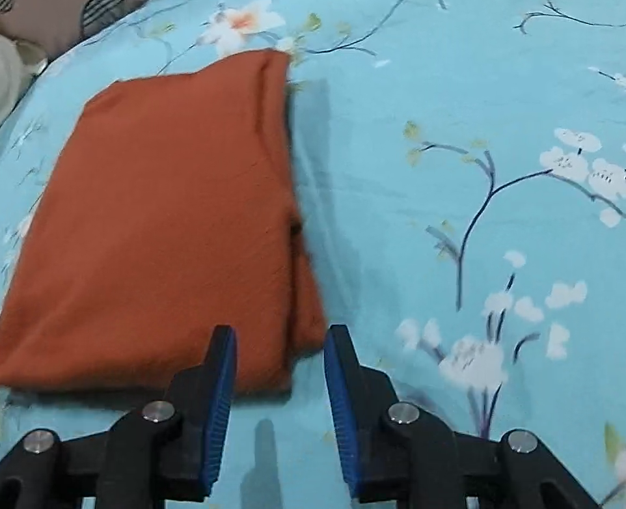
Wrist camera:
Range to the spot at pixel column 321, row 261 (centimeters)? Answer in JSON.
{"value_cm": 19.6}
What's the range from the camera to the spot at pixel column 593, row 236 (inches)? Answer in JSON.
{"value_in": 5.7}
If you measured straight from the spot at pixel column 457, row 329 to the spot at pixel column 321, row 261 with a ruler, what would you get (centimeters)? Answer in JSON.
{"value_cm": 7.6}
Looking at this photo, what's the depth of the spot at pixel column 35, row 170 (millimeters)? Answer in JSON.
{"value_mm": 409}
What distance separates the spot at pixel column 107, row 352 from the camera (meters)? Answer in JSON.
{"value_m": 0.180}
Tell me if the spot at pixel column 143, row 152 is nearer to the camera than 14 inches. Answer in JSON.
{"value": true}
